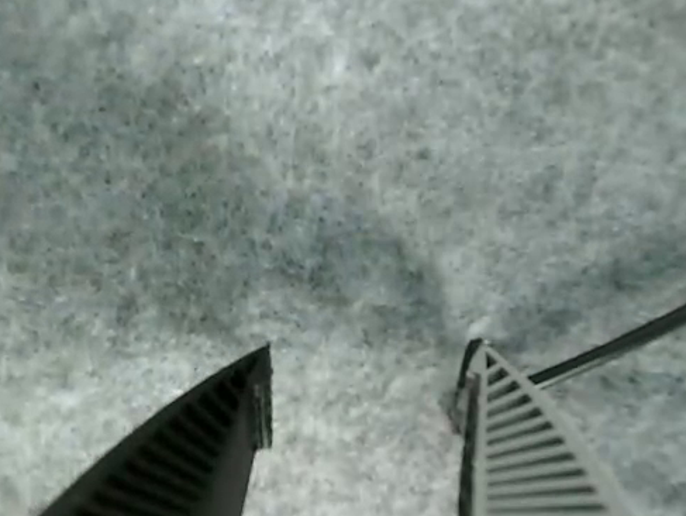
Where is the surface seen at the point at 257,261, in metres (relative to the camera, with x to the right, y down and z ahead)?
(-0.017, 0.001, 0.126)

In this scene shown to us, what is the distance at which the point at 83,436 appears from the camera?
0.430 feet

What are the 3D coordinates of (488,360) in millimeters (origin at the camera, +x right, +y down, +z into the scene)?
(27, 19, 118)

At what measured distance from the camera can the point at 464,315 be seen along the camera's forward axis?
13.1 centimetres

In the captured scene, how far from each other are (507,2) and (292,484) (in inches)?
4.11

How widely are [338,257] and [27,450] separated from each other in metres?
0.078

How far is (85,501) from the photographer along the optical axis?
0.269ft

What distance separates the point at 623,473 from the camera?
138 mm

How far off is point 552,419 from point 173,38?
93mm

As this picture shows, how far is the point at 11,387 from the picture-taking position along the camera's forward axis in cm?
12.8

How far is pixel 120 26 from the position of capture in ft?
0.381

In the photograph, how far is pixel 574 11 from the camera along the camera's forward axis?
0.119 m

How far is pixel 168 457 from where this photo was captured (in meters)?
0.094

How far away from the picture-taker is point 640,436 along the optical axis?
0.137 m

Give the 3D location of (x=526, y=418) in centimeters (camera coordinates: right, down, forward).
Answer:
(2.9, 2.5, 10.2)

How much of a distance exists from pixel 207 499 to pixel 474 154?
78 mm

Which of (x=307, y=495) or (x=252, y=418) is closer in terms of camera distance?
(x=252, y=418)

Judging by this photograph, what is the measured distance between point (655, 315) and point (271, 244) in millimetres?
79

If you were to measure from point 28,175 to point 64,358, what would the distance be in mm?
38
